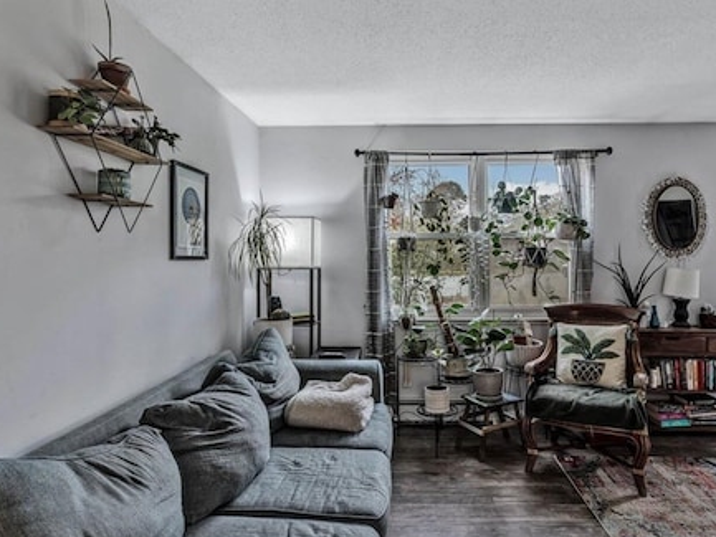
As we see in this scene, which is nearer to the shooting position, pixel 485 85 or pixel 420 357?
pixel 485 85

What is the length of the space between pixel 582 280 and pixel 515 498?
6.17 feet

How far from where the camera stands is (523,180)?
4.11 metres

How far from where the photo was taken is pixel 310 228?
12.5ft

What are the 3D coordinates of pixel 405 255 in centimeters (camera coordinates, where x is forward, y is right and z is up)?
(421, 41, 11)

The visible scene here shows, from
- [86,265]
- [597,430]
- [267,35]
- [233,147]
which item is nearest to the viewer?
[86,265]

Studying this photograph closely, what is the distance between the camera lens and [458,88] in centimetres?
319

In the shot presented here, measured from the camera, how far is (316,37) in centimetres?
249

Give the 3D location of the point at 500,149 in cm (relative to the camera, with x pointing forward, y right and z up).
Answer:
(410, 119, 99)

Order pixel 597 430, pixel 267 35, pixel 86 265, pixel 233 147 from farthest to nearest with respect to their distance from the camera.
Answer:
pixel 233 147
pixel 597 430
pixel 267 35
pixel 86 265

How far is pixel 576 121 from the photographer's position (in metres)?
3.95

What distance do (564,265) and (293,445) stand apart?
2.67m

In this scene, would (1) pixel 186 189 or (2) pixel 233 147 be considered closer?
(1) pixel 186 189

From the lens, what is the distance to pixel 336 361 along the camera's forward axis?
3436 mm

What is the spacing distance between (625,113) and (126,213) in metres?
3.48

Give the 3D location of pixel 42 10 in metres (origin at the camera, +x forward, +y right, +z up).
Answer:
(1.78, -1.05, 0.87)

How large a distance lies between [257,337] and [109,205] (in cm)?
166

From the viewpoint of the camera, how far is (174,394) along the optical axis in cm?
241

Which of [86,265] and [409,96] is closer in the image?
[86,265]

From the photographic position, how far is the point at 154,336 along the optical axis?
2532 millimetres

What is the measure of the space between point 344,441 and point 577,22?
2.34 m

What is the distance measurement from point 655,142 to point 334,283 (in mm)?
2904

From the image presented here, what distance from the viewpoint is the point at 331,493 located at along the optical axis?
6.87ft
